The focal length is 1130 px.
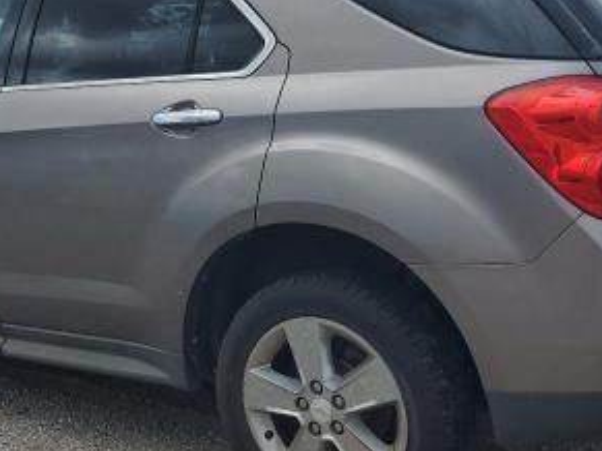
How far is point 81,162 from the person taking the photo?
3.50 metres

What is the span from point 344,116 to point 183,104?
540 mm

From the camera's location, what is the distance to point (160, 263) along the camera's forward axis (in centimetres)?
335

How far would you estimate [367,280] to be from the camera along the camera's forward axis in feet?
10.1

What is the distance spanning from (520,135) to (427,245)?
0.35 metres

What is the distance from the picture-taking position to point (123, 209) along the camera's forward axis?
341 centimetres

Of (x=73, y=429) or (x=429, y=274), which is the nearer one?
(x=429, y=274)

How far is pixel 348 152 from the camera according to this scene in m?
2.99

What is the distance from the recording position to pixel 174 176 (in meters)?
3.29

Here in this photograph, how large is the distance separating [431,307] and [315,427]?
1.56 ft

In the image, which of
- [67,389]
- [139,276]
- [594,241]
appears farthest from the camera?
[67,389]

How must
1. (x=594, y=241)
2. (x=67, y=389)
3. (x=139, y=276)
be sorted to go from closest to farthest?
(x=594, y=241)
(x=139, y=276)
(x=67, y=389)

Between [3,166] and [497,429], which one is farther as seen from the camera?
[3,166]

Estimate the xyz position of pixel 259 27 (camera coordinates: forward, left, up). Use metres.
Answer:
(3.27, 0.12, 0.57)

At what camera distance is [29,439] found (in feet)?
12.8

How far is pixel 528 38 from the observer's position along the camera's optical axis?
9.51 ft

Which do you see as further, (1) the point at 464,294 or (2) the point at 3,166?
(2) the point at 3,166

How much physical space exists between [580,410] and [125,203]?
4.72 ft

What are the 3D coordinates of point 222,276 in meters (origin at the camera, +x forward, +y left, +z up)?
(3.35, 0.23, -0.15)

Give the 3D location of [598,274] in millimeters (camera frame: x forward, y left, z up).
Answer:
(2764, -715, -117)

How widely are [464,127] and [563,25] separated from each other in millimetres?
365

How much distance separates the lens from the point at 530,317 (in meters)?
2.82

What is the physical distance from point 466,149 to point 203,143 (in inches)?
31.3
